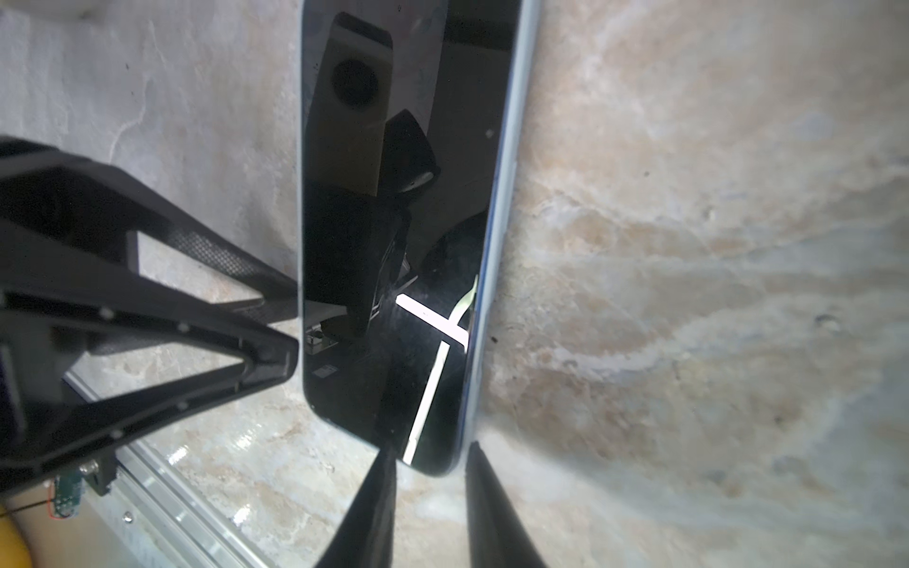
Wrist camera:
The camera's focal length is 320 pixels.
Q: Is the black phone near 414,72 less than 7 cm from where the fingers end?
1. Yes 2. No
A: 2
